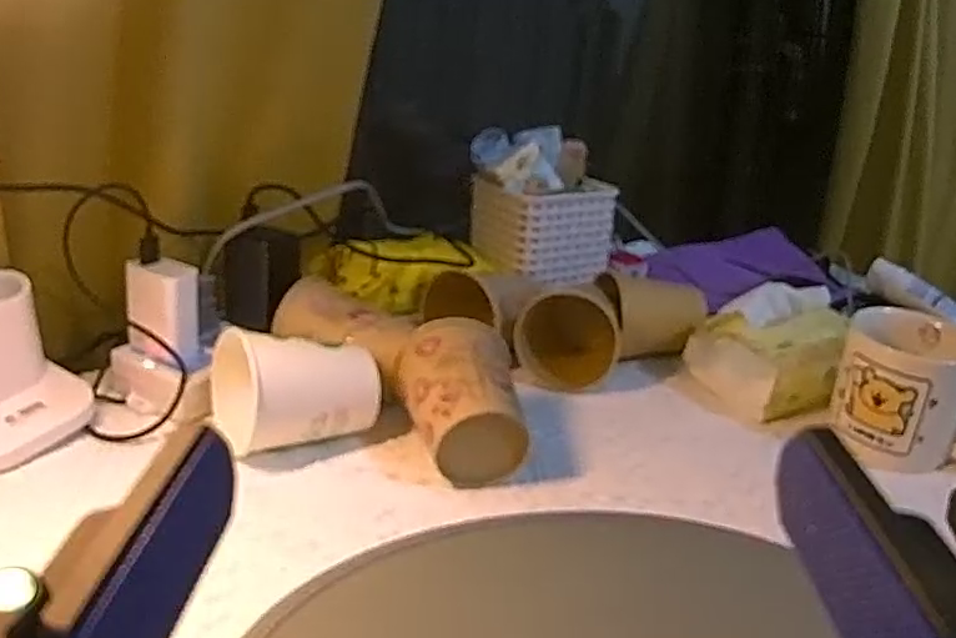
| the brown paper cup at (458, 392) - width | 60 millimetres |
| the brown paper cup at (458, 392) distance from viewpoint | 405 millimetres |
